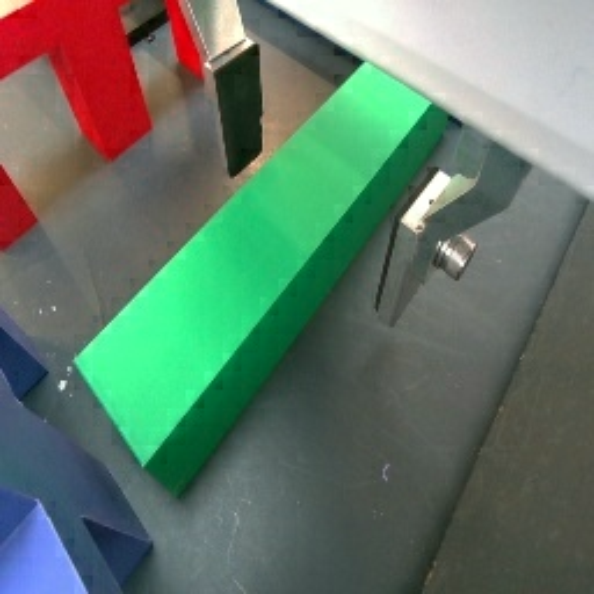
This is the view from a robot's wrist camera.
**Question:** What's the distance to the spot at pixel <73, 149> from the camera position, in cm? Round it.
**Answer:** Roughly 21 centimeters.

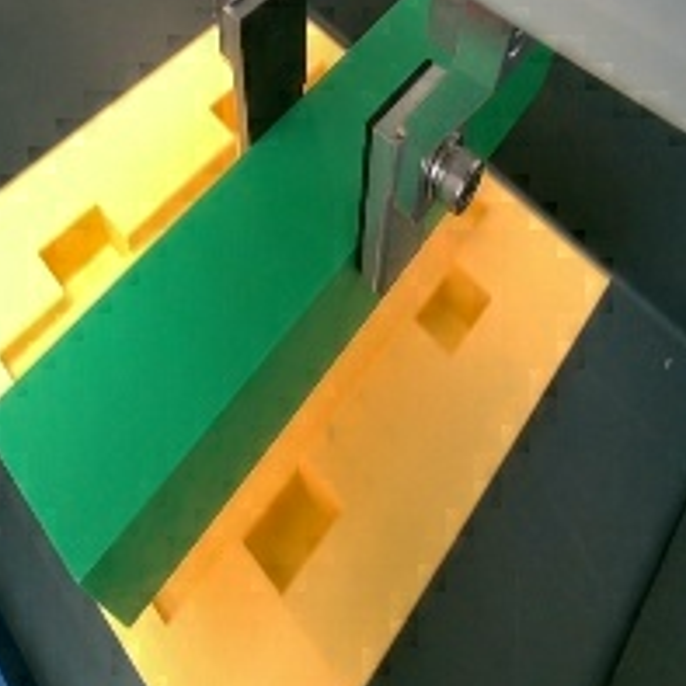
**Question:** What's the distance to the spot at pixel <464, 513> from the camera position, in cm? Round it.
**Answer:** Roughly 21 centimeters.

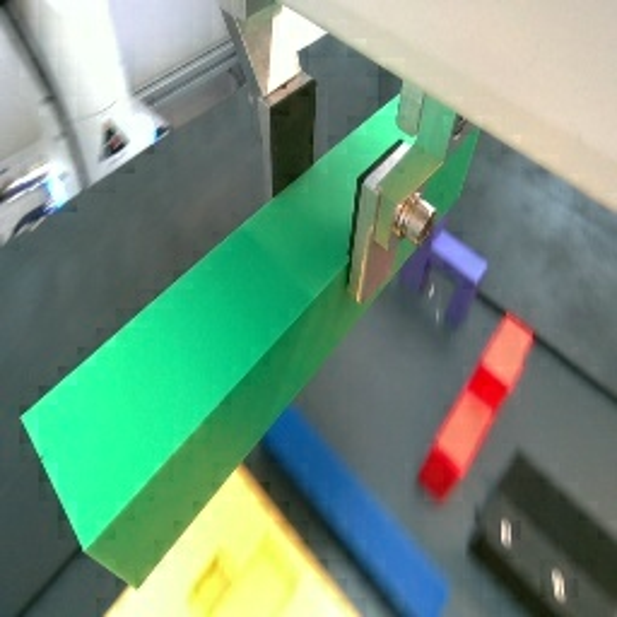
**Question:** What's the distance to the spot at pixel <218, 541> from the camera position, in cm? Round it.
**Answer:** Roughly 32 centimeters.

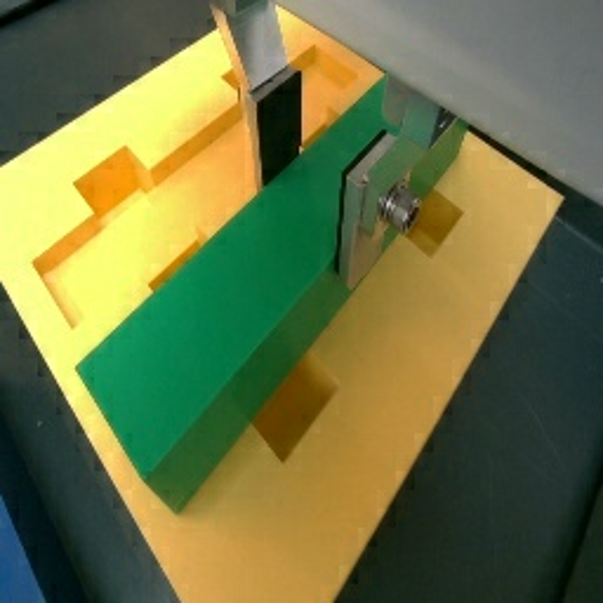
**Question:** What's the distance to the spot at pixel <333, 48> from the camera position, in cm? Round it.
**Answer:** Roughly 25 centimeters.

